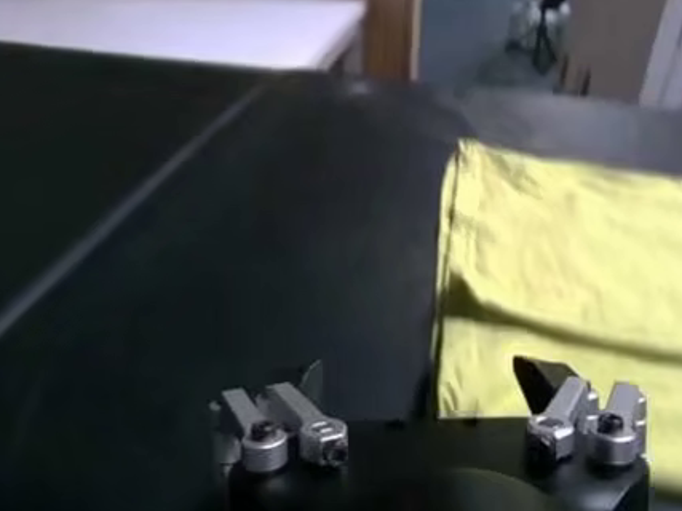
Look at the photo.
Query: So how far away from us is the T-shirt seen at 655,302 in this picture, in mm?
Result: 315 mm.
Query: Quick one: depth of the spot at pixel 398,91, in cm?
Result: 61.8 cm.
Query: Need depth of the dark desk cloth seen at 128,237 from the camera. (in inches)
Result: 15.1 in.
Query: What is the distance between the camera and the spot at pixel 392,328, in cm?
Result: 30.7 cm.
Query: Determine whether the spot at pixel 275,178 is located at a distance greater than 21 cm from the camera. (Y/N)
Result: Y.
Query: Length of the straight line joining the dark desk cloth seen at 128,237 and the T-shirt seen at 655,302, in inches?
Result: 14.1 in.
